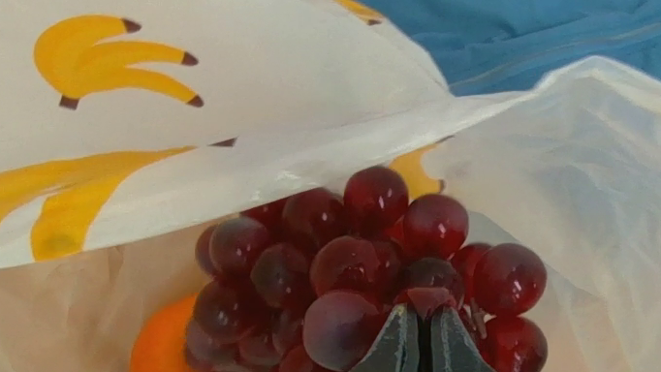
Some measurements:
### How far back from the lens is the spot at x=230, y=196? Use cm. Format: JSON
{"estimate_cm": 18.0}

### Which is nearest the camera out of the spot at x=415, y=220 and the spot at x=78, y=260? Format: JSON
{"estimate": "spot at x=415, y=220"}

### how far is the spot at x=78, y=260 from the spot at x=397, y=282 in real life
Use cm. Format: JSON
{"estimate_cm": 21.5}

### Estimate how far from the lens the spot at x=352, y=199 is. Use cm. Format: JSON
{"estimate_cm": 18.7}

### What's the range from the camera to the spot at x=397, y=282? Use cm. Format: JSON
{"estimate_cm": 16.8}

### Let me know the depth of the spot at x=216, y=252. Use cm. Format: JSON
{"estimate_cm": 19.3}

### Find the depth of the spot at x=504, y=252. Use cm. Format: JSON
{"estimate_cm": 16.8}

